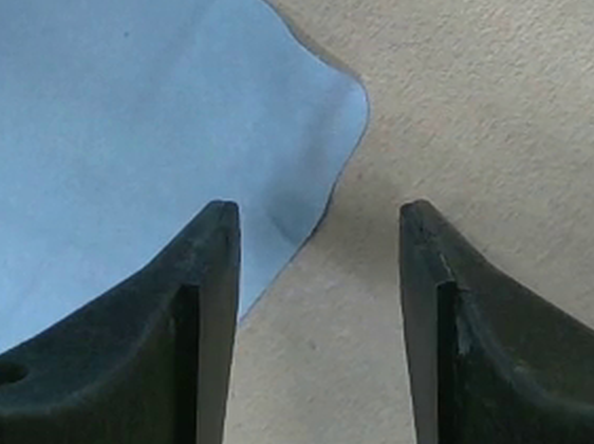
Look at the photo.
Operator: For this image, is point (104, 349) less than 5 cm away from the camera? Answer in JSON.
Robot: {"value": false}
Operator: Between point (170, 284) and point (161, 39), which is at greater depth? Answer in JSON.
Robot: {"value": "point (161, 39)"}
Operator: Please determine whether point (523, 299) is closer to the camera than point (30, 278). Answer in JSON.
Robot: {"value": true}
